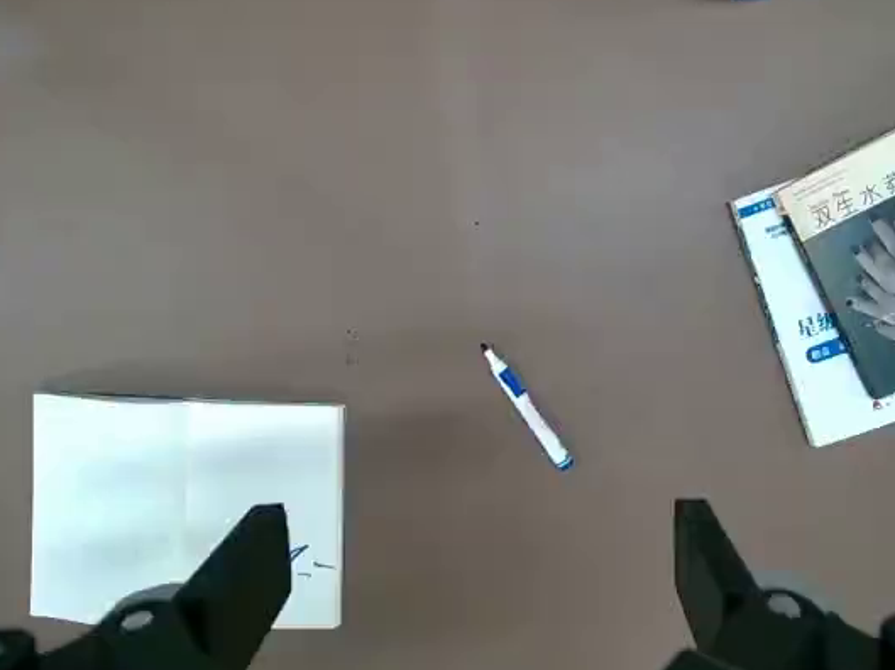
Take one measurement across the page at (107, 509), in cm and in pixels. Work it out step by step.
Actual size: about 14.3 cm
Endpoints: (32, 508), (183, 511)
Size in the image = sqrt((183 - 32)^2 + (511 - 508)^2) = 151 px
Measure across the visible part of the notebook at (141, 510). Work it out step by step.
Actual size: about 28.8 cm
Endpoints: (32, 508), (340, 514)
Size in the image = sqrt((340 - 32)^2 + (514 - 508)^2) = 308 px
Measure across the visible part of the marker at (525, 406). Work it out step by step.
Actual size: about 13.6 cm
Endpoints: (484, 344), (567, 468)
Size in the image = sqrt((567 - 484)^2 + (468 - 344)^2) = 149 px
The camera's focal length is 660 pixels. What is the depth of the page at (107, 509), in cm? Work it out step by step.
Distance from the camera = focal length * actual size / size in the image = 660 * 14.3 / 151 = 62.5 cm
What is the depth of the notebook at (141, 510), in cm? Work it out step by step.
Distance from the camera = focal length * actual size / size in the image = 660 * 28.8 / 308 = 61.7 cm
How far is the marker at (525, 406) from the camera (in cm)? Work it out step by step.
Distance from the camera = focal length * actual size / size in the image = 660 * 13.6 / 149 = 60.2 cm
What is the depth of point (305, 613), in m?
0.604
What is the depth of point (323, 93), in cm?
60.1
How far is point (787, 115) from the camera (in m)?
0.598
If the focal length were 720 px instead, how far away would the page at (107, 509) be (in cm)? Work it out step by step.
Distance from the camera = focal length * actual size / size in the image = 720 * 14.3 / 151 = 68.2 cm
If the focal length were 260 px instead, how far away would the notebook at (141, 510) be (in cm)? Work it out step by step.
Distance from the camera = focal length * actual size / size in the image = 260 * 28.8 / 308 = 24.3 cm
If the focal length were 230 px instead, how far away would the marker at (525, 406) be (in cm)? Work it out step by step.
Distance from the camera = focal length * actual size / size in the image = 230 * 13.6 / 149 = 21.0 cm
